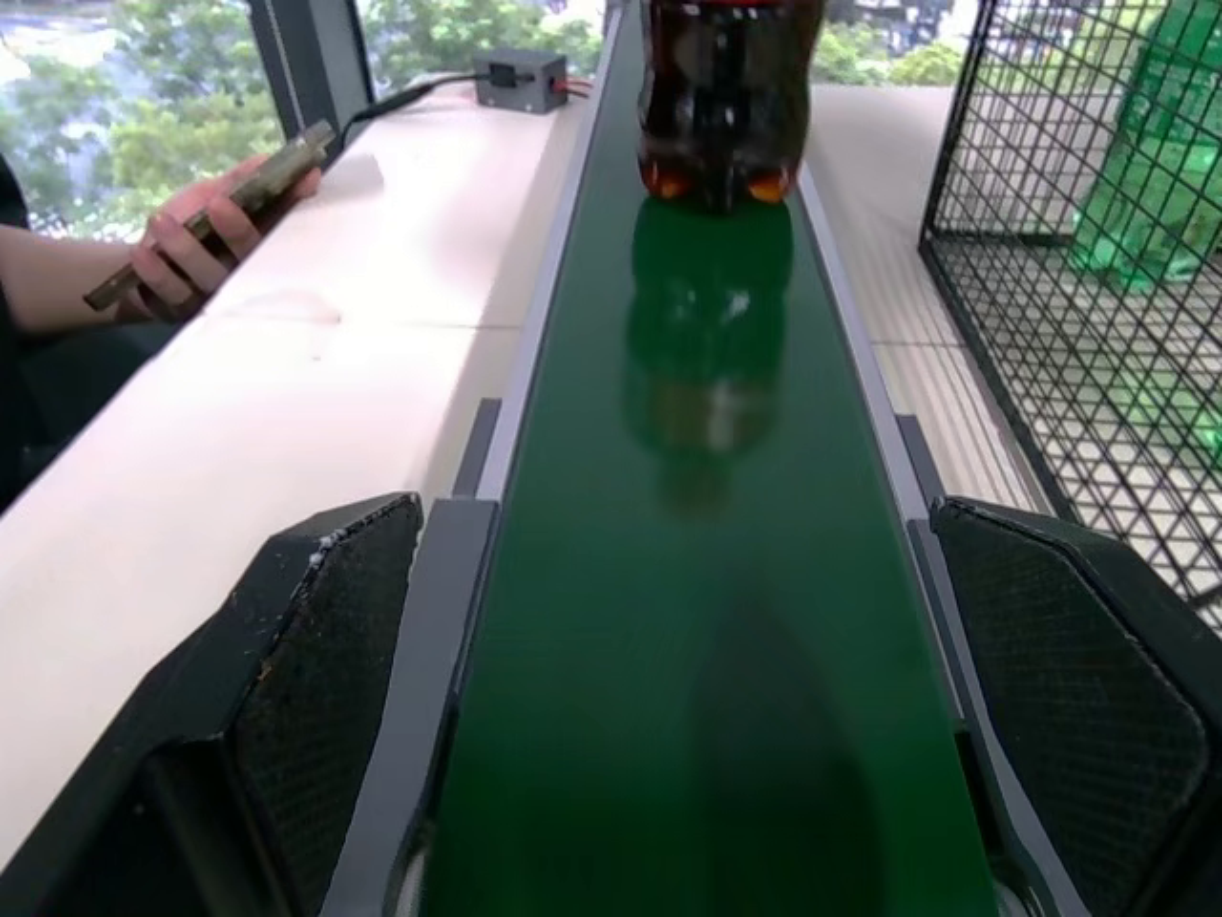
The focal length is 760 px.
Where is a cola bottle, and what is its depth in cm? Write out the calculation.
Pixel: (722, 94)
Edge pixels: (640, 100), (808, 107)
Span in the image = √((808 − 640)² + (107 − 100)²) = 168 px
True span ≈ 5.6 cm
Depth = focal length × true span ÷ span in the image = 760 × 5.6 ÷ 168 = 25.3 cm
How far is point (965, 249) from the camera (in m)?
0.392
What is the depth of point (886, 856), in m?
0.101
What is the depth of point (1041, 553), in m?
0.076
